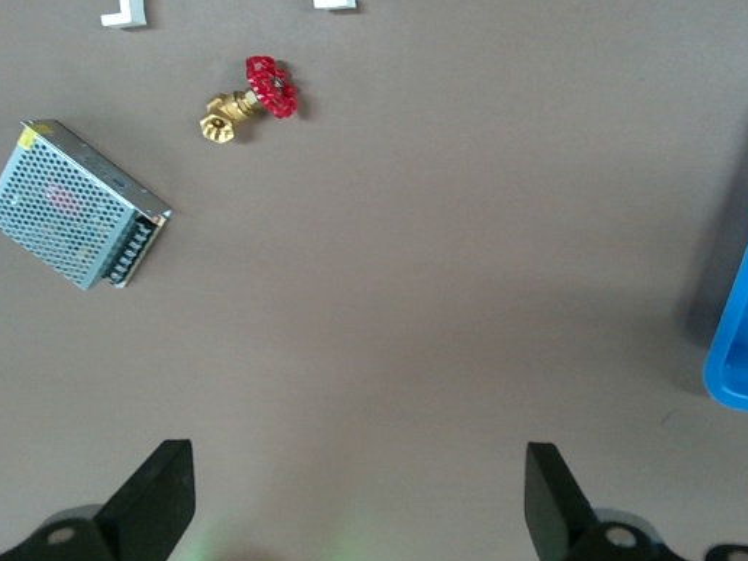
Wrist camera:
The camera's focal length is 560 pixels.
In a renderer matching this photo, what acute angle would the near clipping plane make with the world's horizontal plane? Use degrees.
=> Around 21 degrees
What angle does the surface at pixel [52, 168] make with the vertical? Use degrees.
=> Around 86 degrees
